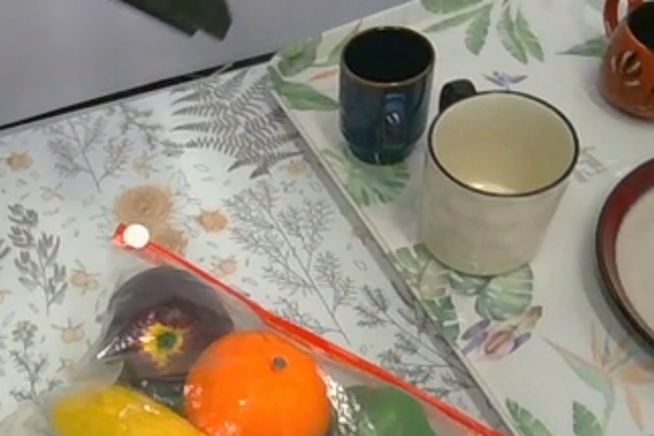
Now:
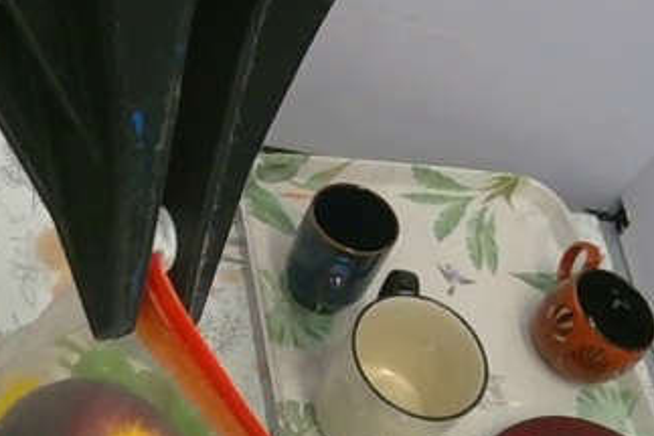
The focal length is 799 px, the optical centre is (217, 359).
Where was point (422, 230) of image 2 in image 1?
[455, 51]
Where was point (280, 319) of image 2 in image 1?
[358, 185]
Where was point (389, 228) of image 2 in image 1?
[423, 49]
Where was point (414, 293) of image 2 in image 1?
[472, 94]
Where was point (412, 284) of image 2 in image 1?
[467, 90]
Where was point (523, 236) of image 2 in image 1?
[557, 16]
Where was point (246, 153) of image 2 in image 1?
moved
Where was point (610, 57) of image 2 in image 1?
out of view
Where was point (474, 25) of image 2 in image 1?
out of view
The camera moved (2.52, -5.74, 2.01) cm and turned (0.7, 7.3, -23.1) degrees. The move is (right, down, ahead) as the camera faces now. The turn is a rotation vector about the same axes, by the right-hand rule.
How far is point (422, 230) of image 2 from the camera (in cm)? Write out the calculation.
In image 1: (455, 51)
Lens distortion: small
With the camera's turn undone = (455, 51) rotated by (-0.7, -7.3, 23.1) degrees = (444, 166)
Shift in y = 166 - 230 = -64 px
Pixels from centre = 166 - 359 = -193 px
Depth = (focal length · move down - pixels from centre · move ahead) / shift = (799 · (-5.74) - (-193) · 2.01) / (-64) = (-4586.26 - (-387.93)) / (-64) = -4198.33 / (-64) = 65.6 cm
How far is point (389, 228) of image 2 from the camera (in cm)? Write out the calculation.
In image 1: (423, 49)
Lens distortion: small
With the camera's turn undone = (423, 49) rotated by (-0.7, -7.3, 23.1) degrees = (418, 152)
Shift in y = 152 - 228 = -76 px
Pixels from centre = 152 - 359 = -207 px
Depth = (focal length · move down - pixels from centre · move ahead) / shift = (799 · (-5.74) - (-207) · 2.01) / (-76) = (-4586.26 - (-416.07)) / (-76) = -4170.19 / (-76) = 54.9 cm
